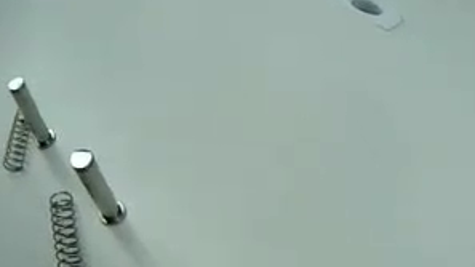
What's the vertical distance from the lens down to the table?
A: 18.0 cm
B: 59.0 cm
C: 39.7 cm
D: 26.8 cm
A
